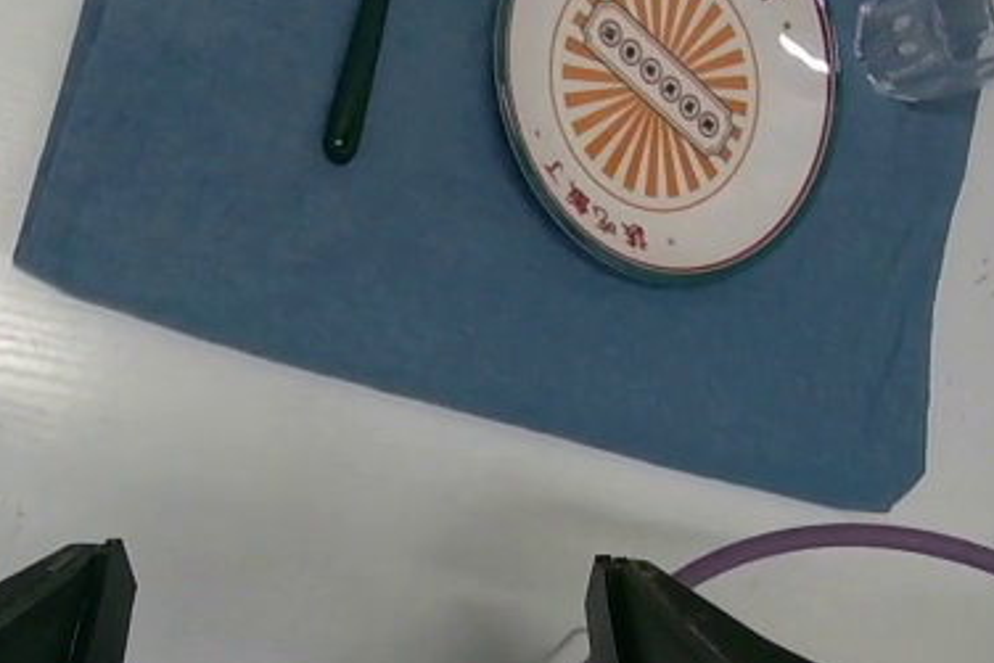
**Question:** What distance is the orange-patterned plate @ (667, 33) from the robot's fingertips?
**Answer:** About 17.6in.

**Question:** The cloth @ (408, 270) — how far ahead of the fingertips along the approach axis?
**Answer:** About 10.9in.

